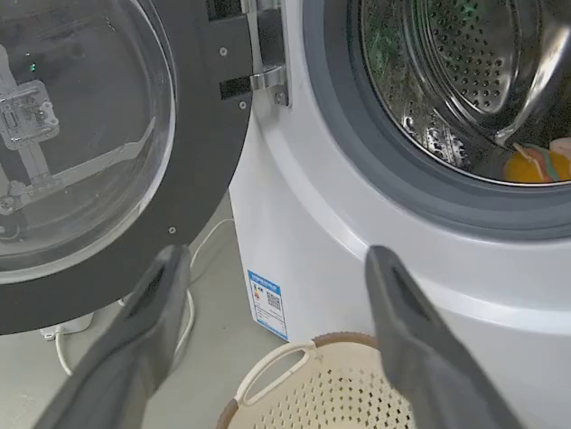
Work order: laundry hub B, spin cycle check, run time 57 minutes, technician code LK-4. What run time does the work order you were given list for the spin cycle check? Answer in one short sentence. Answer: The work order lists a run time of 57 minutes.
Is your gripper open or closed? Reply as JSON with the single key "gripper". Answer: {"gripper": "open"}
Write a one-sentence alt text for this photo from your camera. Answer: A white front-loading washing machine stands with its round door open above a cream basket on a grey floor.
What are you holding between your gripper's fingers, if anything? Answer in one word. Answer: Nothing
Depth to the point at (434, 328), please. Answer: 8.3 centimetres
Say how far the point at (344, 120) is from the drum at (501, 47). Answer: 37.5 centimetres
